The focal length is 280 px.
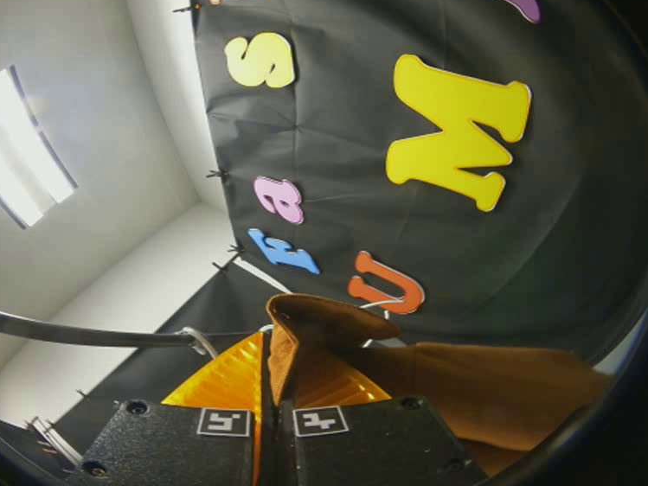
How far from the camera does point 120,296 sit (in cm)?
169.9

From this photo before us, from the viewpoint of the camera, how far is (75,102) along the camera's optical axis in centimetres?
94.3

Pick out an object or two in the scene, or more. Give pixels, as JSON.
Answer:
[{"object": "long rectangular ceiling light panel", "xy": [11, 147]}]

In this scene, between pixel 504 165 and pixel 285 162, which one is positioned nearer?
pixel 504 165

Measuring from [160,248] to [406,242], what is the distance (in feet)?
6.56

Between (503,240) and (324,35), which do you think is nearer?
(324,35)

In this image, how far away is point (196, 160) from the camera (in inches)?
72.74

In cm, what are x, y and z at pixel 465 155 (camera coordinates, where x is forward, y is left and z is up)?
(56.2, -34.4, 22.0)

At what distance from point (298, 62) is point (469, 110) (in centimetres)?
43.8

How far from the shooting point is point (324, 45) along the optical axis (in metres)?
0.50

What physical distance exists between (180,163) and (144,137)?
45.8 centimetres

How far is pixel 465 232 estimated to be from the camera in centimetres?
71.5

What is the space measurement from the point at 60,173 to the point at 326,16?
177.9 cm

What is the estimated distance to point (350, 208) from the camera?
0.90 meters

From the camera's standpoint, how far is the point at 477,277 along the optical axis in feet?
2.63

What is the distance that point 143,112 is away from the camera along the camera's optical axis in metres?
1.45

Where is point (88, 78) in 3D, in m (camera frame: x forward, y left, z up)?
(0.913, 1.374, 1.138)
